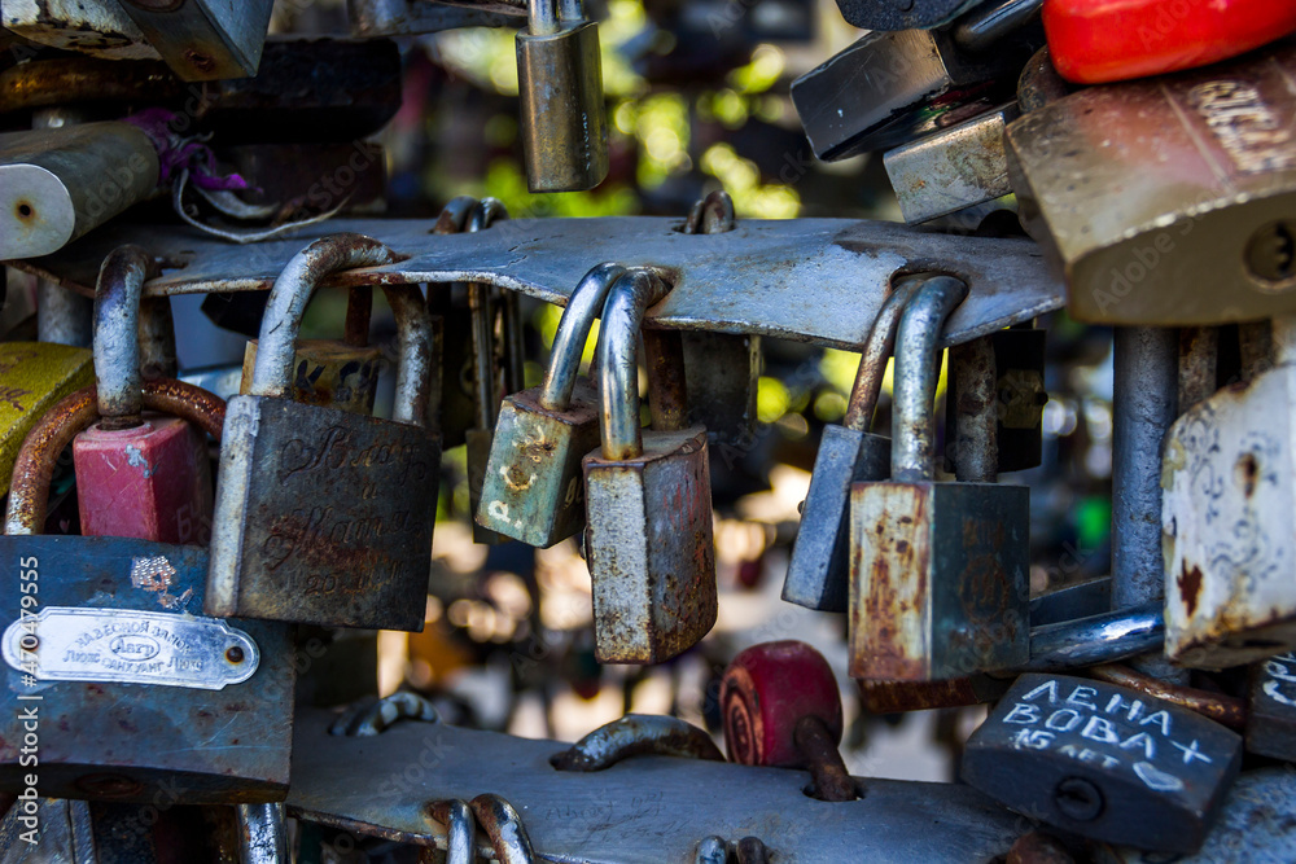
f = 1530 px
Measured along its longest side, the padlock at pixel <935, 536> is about 0.081 meters.
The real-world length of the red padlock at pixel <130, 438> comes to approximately 0.074 meters.
